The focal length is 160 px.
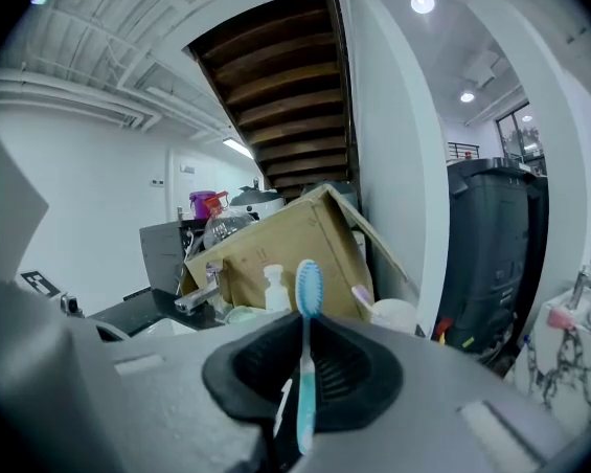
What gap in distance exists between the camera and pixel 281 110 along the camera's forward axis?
4.389ft

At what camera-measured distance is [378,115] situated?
782 mm

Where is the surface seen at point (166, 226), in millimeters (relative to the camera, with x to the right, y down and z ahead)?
(-624, -46, 659)

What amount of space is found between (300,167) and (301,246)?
1.898 meters

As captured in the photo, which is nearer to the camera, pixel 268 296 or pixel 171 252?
pixel 268 296

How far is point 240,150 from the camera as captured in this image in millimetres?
2730

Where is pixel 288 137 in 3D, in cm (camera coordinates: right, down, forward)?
(-9.9, -113.3, 164.2)

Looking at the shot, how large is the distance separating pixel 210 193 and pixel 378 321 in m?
0.961

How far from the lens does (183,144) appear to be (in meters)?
2.083

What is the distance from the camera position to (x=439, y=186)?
1.265ft

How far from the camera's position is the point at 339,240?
0.289 meters

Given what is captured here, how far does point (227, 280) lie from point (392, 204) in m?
0.871

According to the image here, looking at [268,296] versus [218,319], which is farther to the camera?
[218,319]

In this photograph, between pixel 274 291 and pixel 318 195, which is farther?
pixel 274 291

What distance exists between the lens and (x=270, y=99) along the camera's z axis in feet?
4.310

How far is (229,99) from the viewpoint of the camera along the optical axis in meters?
1.258

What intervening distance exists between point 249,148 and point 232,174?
1.692m
